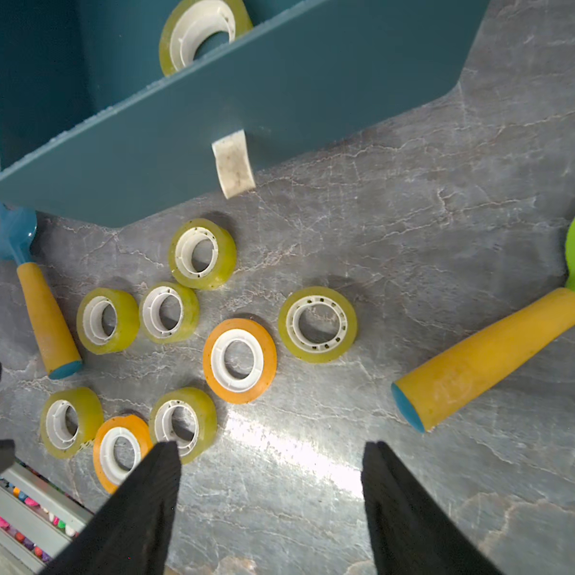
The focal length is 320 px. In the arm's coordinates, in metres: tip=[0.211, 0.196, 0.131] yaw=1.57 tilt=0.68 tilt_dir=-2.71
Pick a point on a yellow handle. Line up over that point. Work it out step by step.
Yellow handle: at (451, 380)
Going straight down, the gripper lands at: (328, 391)
Offset right in the image: about 0.066 m
Offset up in the image: about 0.015 m
Image right, in the arm's axes = (cos(yaw), sin(yaw)) = (cos(1.57), sin(1.57)) = (0.001, 1.000)
Image up, in the arm's axes = (-sin(yaw), cos(yaw)) = (-1.000, 0.001)
Move = offset right * image right + offset up * image up = 0.066 * (0.001, 1.000) + 0.015 * (-1.000, 0.001) = (-0.015, 0.066) m
Goal = tip + move = (0.211, 0.196) + (-0.015, 0.066) = (0.196, 0.262) m
Distance to move = sqrt((-0.015)^2 + 0.066^2) = 0.068 m
Already lined up (within 0.02 m)? 0.068 >= 0.02, so no
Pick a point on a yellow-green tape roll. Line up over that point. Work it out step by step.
Yellow-green tape roll: at (199, 232)
Going straight down, the gripper lands at: (328, 391)
Offset right in the image: about -0.089 m
Offset up in the image: about 0.103 m
Image right, in the arm's axes = (cos(yaw), sin(yaw)) = (cos(1.57), sin(1.57)) = (0.001, 1.000)
Image up, in the arm's axes = (-sin(yaw), cos(yaw)) = (-1.000, 0.001)
Move = offset right * image right + offset up * image up = -0.089 * (0.001, 1.000) + 0.103 * (-1.000, 0.001) = (-0.103, -0.089) m
Goal = tip + move = (0.211, 0.196) + (-0.103, -0.089) = (0.108, 0.107) m
Distance to move = sqrt((-0.103)^2 + (-0.089)^2) = 0.136 m
Already lined up (within 0.02 m)? 0.136 >= 0.02, so no
